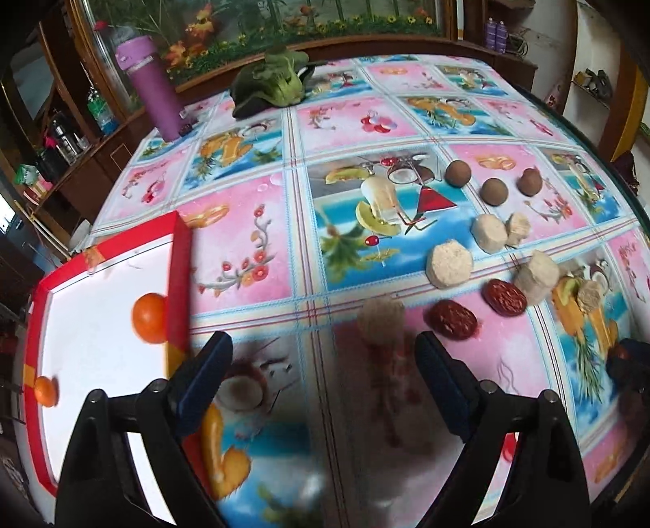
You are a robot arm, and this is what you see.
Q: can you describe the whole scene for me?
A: a table covered with a colorful tropical-print tablecloth has small brown and tan food-like pieces scattered on it, along with a leafy vegetable and a purple bottle. a white box with red edges sits on the left holding orange items, and two dark gripper fingers reach in from the bottom. behind the table there's a wood-framed glass panel with plants and autumn-colored leaves.
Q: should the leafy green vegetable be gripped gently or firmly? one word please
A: gently
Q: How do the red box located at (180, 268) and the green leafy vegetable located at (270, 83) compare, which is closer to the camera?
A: The red box
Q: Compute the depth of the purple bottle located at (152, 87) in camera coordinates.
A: 9.7in
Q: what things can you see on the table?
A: there's a purple bottle, a leafy green vegetable, a red-edged box with orange items in it, some round brown things, pale tan chunks and a couple of wrinkled dark brown pieces.
